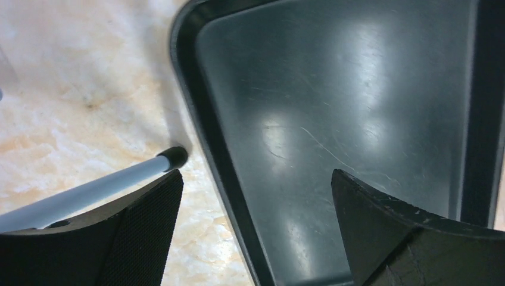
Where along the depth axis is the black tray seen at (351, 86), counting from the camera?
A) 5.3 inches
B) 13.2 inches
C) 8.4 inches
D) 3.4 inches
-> C) 8.4 inches
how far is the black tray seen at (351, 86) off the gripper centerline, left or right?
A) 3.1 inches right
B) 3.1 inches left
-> A) 3.1 inches right
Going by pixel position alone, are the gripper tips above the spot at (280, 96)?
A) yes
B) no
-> B) no
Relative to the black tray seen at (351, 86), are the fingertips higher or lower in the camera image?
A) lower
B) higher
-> A) lower
